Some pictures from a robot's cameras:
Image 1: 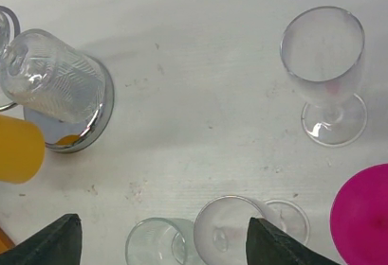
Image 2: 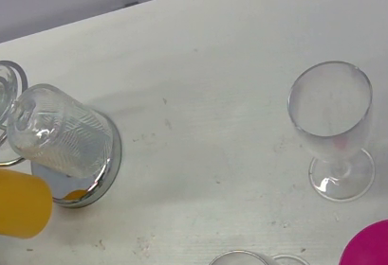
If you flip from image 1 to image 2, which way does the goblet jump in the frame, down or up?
down
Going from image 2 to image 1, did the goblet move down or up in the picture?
up
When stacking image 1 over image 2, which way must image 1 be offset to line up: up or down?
down
